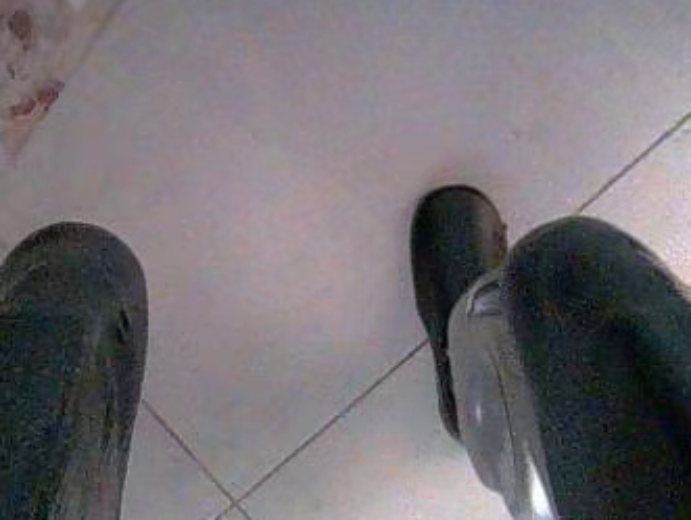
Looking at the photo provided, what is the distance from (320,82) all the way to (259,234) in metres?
0.122

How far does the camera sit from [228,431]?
0.668m

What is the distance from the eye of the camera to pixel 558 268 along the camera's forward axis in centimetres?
9.5

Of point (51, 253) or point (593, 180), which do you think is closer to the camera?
point (51, 253)

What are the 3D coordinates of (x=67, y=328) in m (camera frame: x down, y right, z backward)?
(0.006, -0.024, -0.073)

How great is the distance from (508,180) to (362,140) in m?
0.109

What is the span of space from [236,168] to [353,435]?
22.3 centimetres

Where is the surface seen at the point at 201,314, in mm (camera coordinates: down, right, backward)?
(42, -112, -655)

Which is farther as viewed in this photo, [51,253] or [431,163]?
[431,163]

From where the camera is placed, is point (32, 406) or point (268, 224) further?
point (268, 224)

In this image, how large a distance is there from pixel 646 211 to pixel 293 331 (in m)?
0.269

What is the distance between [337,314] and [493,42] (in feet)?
0.746

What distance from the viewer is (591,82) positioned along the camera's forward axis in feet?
1.995

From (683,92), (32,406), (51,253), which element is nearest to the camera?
(32,406)

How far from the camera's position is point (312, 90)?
2.041ft

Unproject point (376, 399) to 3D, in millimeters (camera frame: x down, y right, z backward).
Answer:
(106, 22, -655)

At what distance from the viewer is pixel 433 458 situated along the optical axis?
2.164 ft

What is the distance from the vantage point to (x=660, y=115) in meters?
0.609

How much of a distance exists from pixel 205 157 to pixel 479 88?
207mm

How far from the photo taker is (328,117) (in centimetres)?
62.4

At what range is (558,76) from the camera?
1.996 feet

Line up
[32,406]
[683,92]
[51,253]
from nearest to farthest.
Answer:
[32,406] < [51,253] < [683,92]

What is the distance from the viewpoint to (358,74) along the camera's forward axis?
2.027ft
